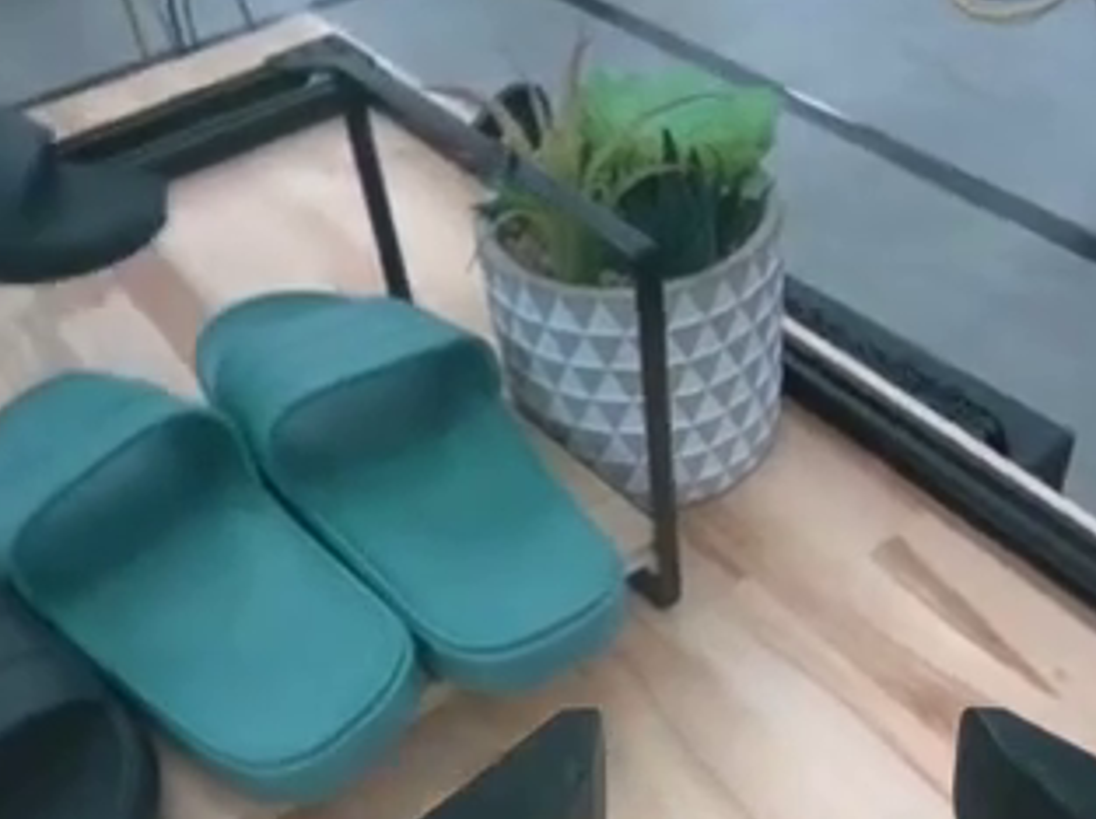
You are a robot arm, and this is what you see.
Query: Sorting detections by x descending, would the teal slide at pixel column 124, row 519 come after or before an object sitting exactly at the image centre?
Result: After.
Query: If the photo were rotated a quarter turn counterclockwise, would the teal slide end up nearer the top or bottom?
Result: Bottom.
